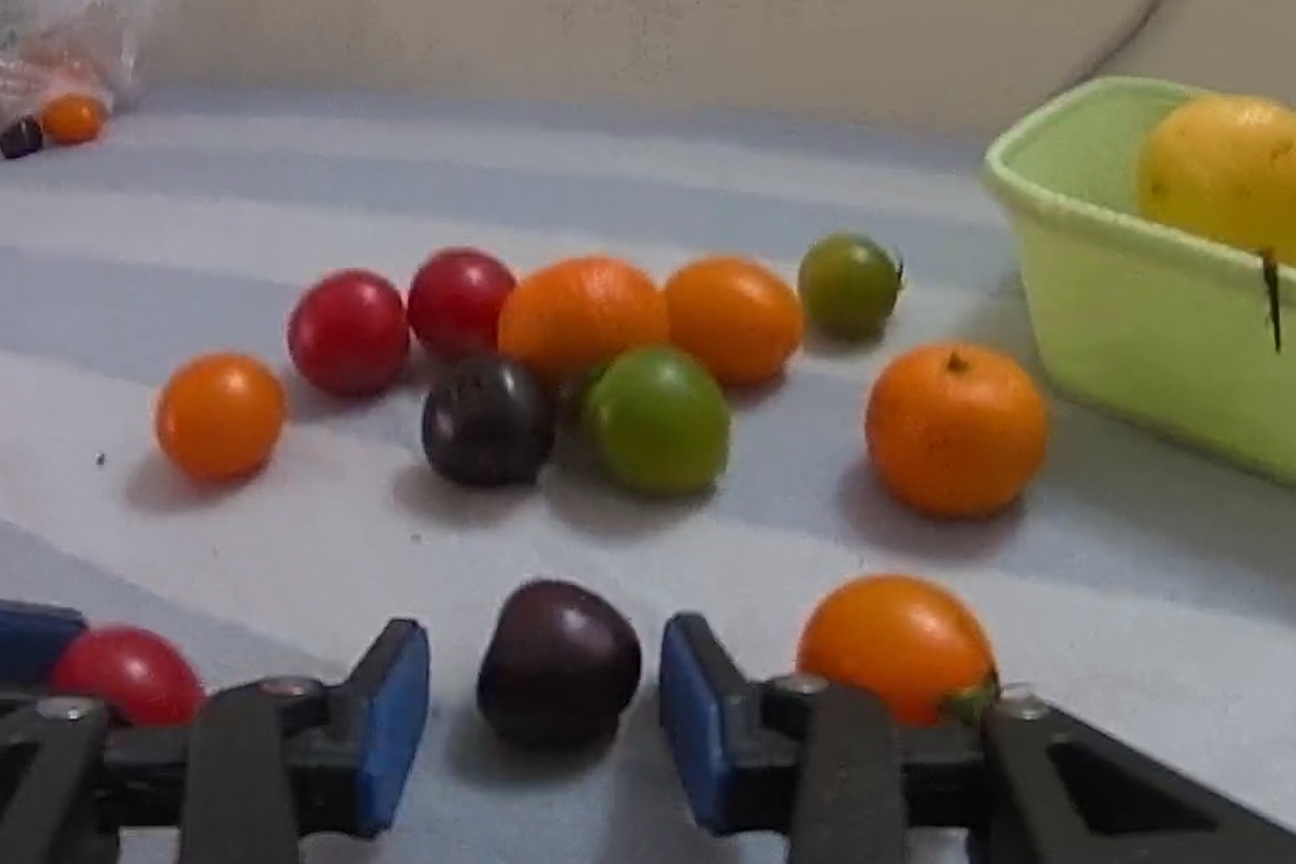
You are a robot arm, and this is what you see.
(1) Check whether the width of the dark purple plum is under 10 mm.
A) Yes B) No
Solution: B) No
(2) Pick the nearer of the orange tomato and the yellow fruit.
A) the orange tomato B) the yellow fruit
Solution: A) the orange tomato
